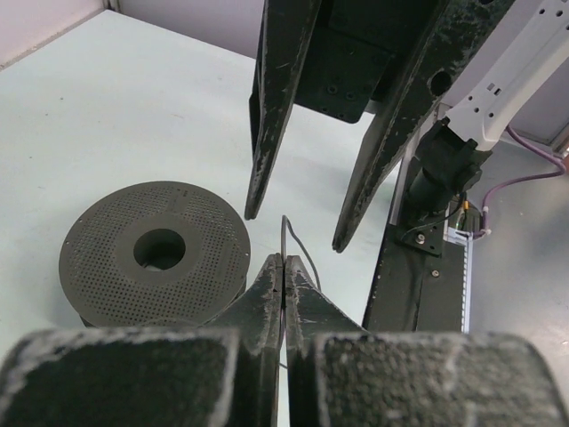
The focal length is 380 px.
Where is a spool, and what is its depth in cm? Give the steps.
Position in the image: (154, 261)
Endpoints: (60, 253), (249, 253)
Apparent size = 249 - 60 = 189 px
Real size ~ 19.6 cm
Depth = focal length * real size / apparent size = 380 * 19.6 / 189 = 39.4 cm
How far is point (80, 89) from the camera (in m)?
0.658
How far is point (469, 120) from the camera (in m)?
0.472
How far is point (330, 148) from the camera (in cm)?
66.6
